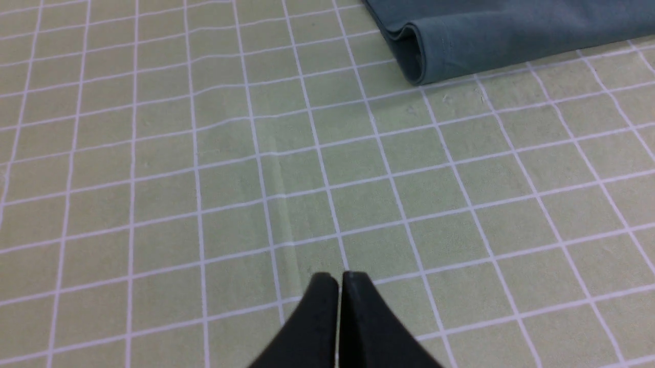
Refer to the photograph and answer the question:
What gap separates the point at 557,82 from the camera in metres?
0.38

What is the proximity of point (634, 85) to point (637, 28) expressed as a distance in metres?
0.05

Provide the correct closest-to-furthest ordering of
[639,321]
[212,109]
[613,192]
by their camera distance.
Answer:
1. [639,321]
2. [613,192]
3. [212,109]

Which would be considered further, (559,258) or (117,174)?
(117,174)

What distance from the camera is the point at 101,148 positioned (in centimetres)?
36.7

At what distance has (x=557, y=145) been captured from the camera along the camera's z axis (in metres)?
0.35

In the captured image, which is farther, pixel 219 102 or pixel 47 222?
pixel 219 102

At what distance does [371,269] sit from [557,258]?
122mm

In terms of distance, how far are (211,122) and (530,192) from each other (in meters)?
0.25

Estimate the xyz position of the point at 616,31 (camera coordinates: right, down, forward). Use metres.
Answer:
(0.238, -0.132, 0.385)

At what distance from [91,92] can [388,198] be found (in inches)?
10.67

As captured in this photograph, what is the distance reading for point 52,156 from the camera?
36.4 cm

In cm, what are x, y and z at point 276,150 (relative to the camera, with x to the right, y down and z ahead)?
(-4.1, -3.1, 35.8)

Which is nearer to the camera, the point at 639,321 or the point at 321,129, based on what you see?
the point at 639,321

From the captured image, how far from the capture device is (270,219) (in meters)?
0.33

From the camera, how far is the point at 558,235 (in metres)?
0.31

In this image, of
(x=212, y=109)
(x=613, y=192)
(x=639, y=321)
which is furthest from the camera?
(x=212, y=109)

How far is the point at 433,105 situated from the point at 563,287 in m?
0.17

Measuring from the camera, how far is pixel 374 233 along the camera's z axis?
0.32 m

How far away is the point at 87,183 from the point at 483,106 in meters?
0.31

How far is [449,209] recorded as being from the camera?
1.067 feet

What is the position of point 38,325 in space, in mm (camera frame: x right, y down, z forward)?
(-185, 87, 294)

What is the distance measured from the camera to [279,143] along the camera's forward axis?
0.36m
